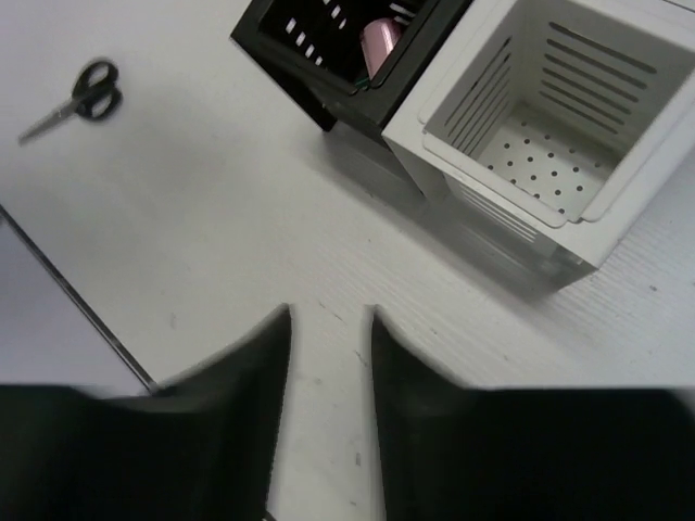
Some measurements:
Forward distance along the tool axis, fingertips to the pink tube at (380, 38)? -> 205 mm
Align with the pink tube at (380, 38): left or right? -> right
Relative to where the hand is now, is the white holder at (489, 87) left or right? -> right
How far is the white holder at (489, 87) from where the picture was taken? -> 217 mm
